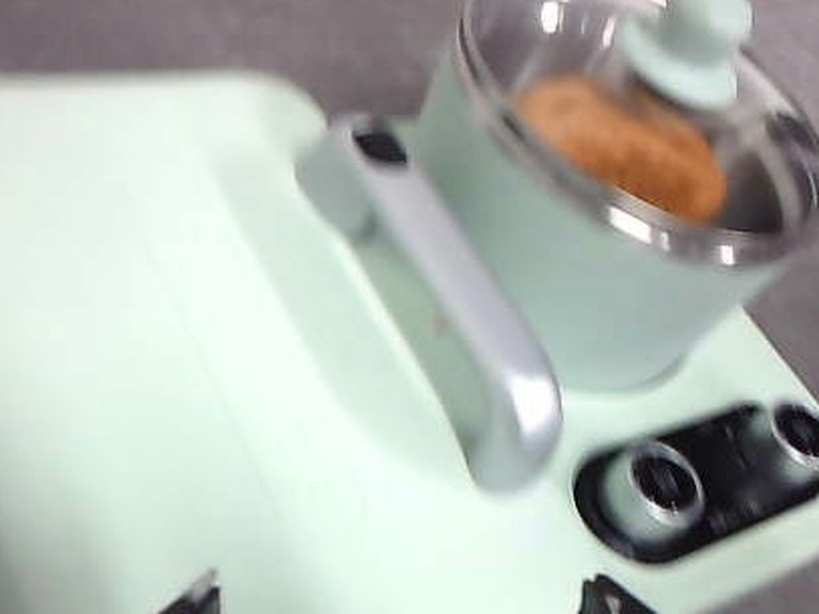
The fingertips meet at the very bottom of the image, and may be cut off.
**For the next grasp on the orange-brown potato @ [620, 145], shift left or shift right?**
right

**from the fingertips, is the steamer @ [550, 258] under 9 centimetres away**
no

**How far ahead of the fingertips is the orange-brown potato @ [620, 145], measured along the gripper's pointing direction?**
24.4 centimetres

